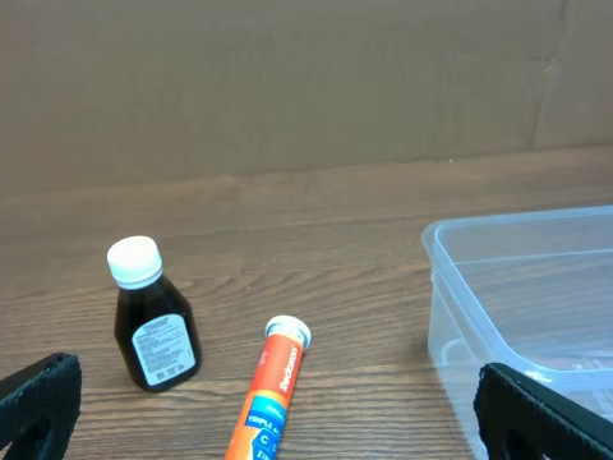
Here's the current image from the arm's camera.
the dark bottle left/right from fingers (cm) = left 8
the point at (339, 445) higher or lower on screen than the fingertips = lower
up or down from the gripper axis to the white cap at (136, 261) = down
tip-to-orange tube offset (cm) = left 1 / down 13 / forward 10
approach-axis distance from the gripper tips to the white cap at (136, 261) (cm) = 15
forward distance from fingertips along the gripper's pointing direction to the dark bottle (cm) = 14
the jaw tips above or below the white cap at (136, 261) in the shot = below
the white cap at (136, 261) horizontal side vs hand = left
